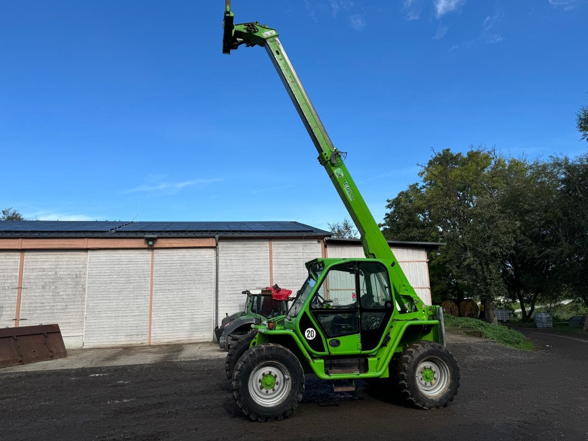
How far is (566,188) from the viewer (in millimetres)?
18500

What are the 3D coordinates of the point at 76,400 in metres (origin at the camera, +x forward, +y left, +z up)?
(6.87, 4.04, -3.34)

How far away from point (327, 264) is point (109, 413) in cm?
431

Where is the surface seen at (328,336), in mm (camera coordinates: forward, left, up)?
(5754, -531, -1793)

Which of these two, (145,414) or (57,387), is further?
(57,387)

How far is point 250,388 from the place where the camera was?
5375 millimetres

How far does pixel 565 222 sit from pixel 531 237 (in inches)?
76.9

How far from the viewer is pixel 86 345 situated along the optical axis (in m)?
13.7

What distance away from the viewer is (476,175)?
25812 mm

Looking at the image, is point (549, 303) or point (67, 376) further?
point (549, 303)

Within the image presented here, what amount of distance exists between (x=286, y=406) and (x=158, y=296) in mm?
10398

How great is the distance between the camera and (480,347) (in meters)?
12.0

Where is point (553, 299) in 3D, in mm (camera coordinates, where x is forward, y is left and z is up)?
(21109, -14791, -4512)

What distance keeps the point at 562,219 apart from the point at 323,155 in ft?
54.7

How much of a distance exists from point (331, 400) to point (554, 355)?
28.1 ft

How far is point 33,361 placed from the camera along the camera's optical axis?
11.3m

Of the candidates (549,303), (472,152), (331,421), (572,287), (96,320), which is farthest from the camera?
(472,152)

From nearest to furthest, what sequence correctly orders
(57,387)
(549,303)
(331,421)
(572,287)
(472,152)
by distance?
(331,421)
(57,387)
(572,287)
(549,303)
(472,152)

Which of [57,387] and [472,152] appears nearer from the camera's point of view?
[57,387]

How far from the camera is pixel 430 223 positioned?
1053 inches

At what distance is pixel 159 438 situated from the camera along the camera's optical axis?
16.1ft

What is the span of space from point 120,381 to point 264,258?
7.70 m

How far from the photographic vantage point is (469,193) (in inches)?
925
